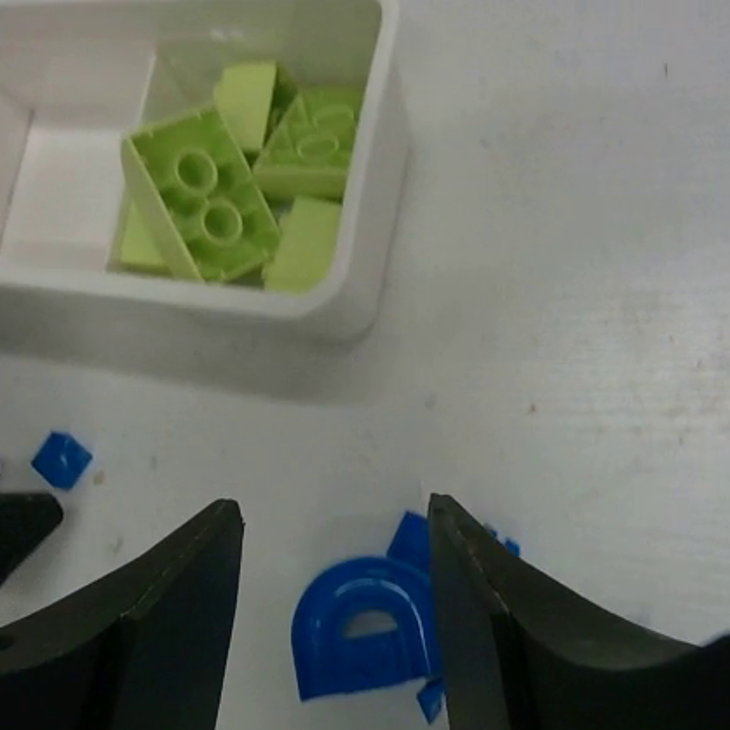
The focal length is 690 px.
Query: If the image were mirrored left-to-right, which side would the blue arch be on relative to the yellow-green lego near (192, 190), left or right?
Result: left
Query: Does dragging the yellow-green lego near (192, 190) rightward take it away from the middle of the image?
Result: no
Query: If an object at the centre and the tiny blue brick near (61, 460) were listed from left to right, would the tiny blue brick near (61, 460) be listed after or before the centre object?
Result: before
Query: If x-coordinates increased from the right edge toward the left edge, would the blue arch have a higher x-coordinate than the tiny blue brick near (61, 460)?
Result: no
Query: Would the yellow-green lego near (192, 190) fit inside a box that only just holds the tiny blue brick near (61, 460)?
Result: no
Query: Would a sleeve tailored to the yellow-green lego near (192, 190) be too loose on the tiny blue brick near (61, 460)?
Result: yes
